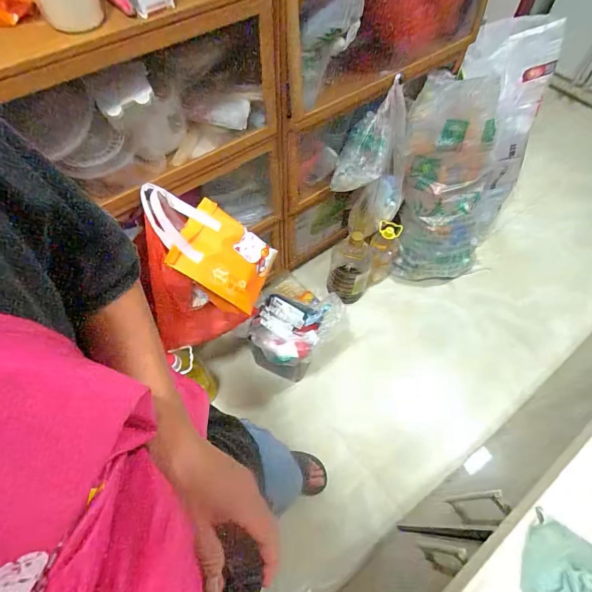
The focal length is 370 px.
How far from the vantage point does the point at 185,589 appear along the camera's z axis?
246 mm

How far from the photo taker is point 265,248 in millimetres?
977

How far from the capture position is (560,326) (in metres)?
1.520

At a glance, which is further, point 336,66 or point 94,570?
point 336,66

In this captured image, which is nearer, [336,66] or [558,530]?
[558,530]

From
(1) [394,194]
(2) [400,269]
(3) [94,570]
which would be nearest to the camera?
(3) [94,570]

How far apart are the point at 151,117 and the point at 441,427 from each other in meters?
1.581

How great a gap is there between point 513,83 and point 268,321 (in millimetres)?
1180

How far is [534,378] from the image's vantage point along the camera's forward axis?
1489mm

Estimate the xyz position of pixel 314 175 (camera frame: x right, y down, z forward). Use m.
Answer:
(0.066, -0.434, 1.346)

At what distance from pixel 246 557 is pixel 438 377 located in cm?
151.1

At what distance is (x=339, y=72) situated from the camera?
3.393 ft

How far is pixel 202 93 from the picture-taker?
2.973ft

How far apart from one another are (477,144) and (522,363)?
2.866 ft

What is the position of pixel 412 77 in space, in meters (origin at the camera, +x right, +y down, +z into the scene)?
(0.371, -0.693, 1.186)

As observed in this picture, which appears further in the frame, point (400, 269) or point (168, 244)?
point (400, 269)

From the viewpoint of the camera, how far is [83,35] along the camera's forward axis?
25.01 inches

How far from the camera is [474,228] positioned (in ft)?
4.868

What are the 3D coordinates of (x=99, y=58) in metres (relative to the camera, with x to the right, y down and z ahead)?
(-0.356, -0.430, 0.676)

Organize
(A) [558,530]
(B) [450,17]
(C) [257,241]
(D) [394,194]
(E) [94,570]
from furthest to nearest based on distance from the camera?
(D) [394,194], (B) [450,17], (C) [257,241], (A) [558,530], (E) [94,570]

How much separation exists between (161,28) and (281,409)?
1.136 meters

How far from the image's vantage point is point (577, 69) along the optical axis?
6.783ft

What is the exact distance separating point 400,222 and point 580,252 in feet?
2.861
